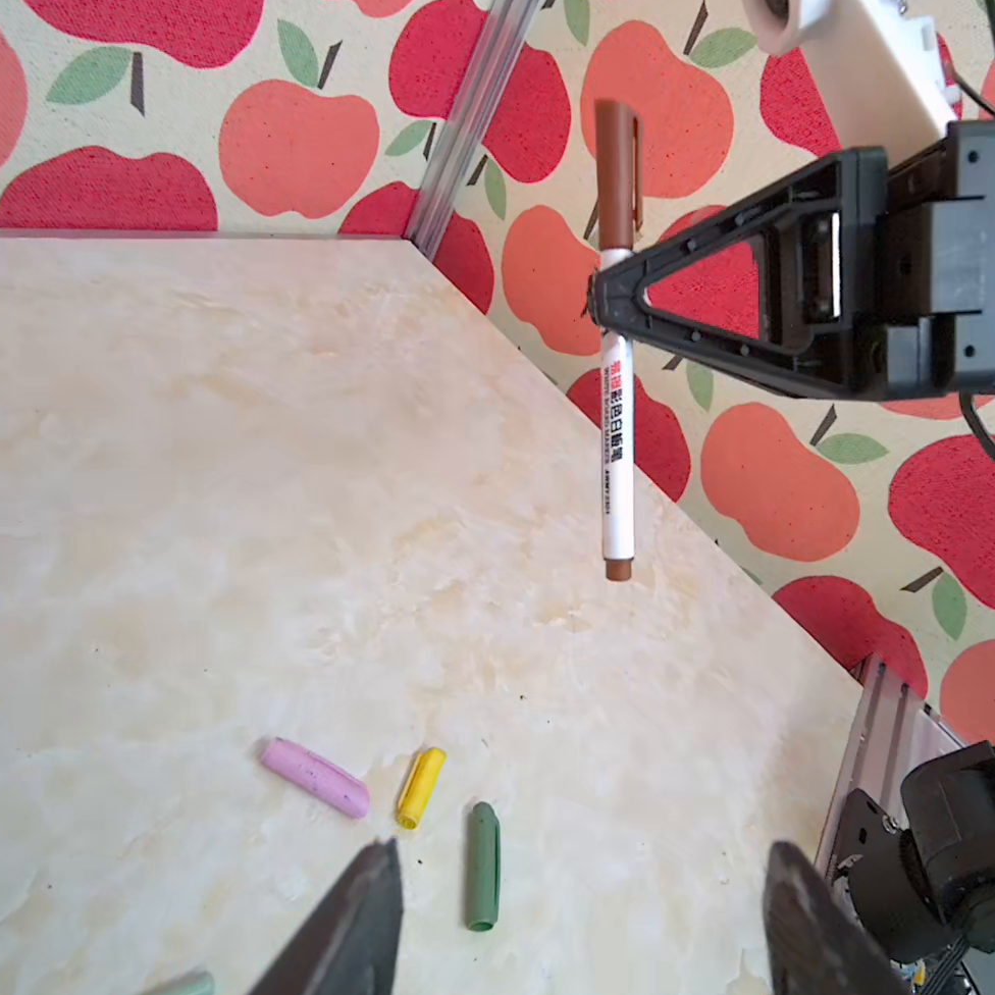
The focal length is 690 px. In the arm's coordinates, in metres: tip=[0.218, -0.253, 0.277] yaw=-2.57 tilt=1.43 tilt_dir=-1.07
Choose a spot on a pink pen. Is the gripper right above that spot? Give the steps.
Pink pen: at (300, 765)
Going straight down, the gripper lands: below the picture
Offset right in the picture ~ -0.021 m
Offset up in the picture ~ 0.156 m
Picture right, in the arm's axes = (cos(yaw), sin(yaw)) = (cos(-2.57), sin(-2.57)) = (-0.841, -0.541)
Picture up, in the arm's axes = (-sin(yaw), cos(yaw)) = (0.541, -0.841)
Move = offset right * picture right + offset up * picture up = -0.021 * (-0.841, -0.541) + 0.156 * (0.541, -0.841) = (0.102, -0.120) m
Goal = tip + move = (0.218, -0.253) + (0.102, -0.120) = (0.320, -0.373) m
Distance to move = sqrt(0.102**2 + (-0.120)**2) = 0.157 m
Lined up (within 0.02 m)? 0.157 >= 0.02, so no
